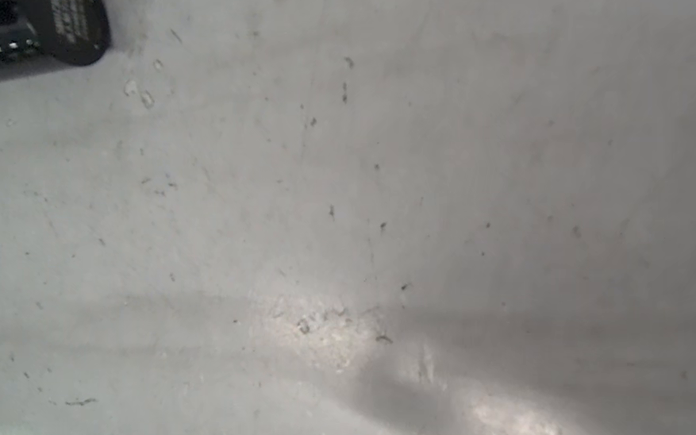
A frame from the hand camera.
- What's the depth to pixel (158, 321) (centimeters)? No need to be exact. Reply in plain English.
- The distance between the lens and pixel (158, 321) is 15 centimeters.
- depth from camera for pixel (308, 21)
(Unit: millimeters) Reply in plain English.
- Along the camera's viewing axis, pixel (308, 21) is 113 millimeters out.
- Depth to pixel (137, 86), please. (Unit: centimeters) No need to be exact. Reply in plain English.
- Looking through the camera, pixel (137, 86) is about 14 centimeters away.
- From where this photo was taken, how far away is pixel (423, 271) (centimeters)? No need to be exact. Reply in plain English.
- In camera coordinates, pixel (423, 271) has a depth of 11 centimeters.
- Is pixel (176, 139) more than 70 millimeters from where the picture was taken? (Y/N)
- Y
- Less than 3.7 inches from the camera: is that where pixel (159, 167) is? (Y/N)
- N
